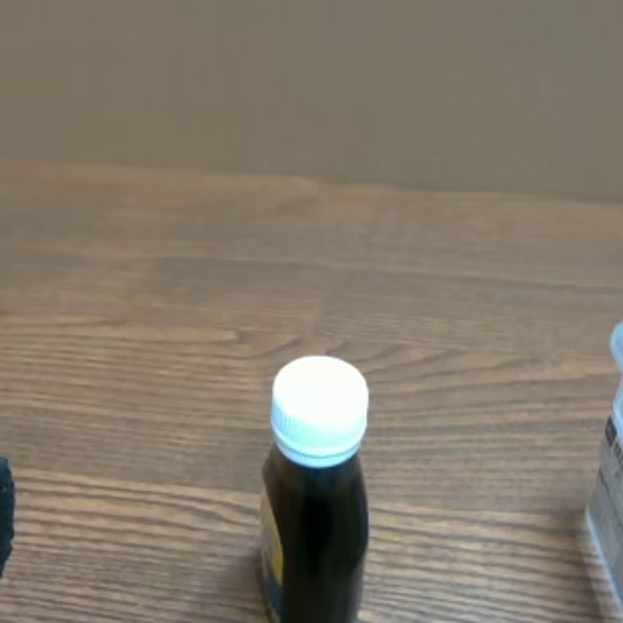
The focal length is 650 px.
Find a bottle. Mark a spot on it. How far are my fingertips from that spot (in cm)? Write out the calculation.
Where the fingertips would meet: at (315, 494), depth: about 9.5 cm
Bottle: at (315, 495), depth: about 19.5 cm
Ahead = object depth - fingertip depth = 19.5 - 9.5 = 10.0 cm
Right of the fingertips: about -0.1 cm
Down from the fingertips: about 3.6 cm
Distance = sqrt(ahead^2 + right^2 + down^2) = sqrt(10.0^2 + (-0.1)^2 + 3.6^2) = 10.6 cm
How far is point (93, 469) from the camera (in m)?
0.308
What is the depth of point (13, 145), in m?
0.625
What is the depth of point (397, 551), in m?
0.278
